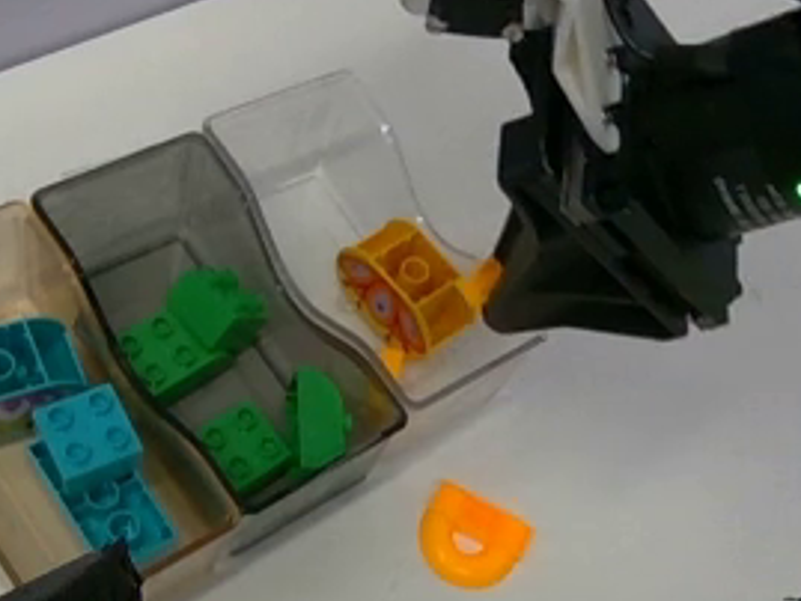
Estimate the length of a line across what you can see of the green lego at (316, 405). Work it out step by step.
Physical size ≈ 4.4 cm
Endpoints: (310, 368), (328, 465)
Size in the image = √((328 - 310)² + (465 - 368)²) = 99 px
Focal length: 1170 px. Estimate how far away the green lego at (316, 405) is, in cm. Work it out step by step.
Distance from the camera = focal length × physical size / size in the image = 1170 × 4.4 / 99 = 52.0 cm
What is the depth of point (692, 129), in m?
0.324
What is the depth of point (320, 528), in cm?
51.3
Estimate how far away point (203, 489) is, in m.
0.458
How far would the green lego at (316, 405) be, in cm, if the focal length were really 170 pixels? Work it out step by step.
Distance from the camera = focal length × physical size / size in the image = 170 × 4.4 / 99 = 7.6 cm
